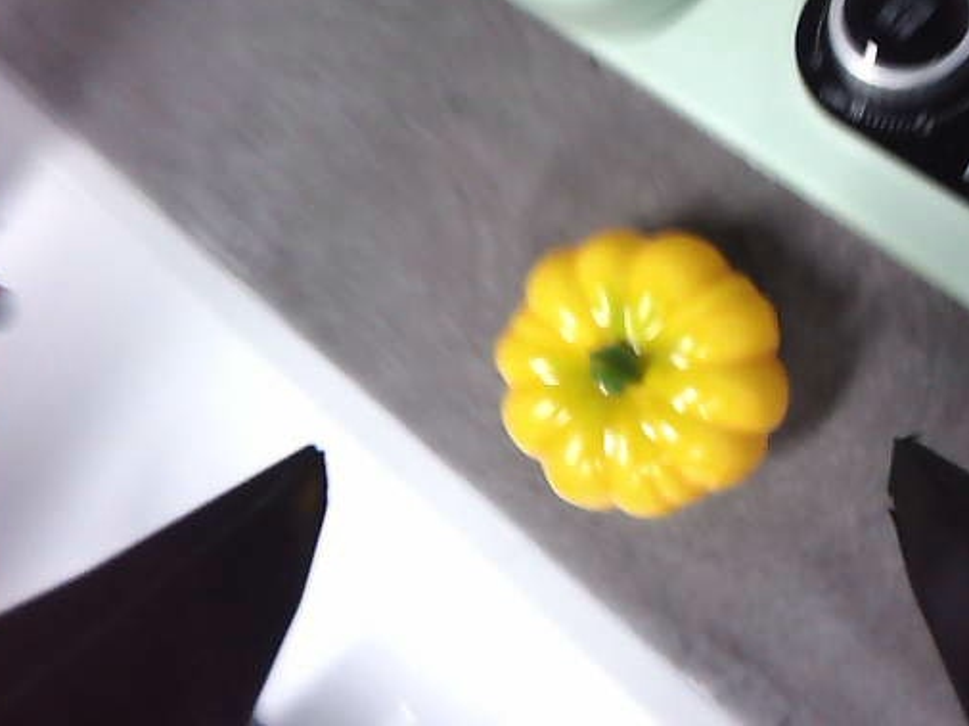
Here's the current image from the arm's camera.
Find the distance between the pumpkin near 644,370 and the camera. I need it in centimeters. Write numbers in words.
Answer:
Twenty-two centimetres
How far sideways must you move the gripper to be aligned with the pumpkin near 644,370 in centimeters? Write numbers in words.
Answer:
Right: one centimetre
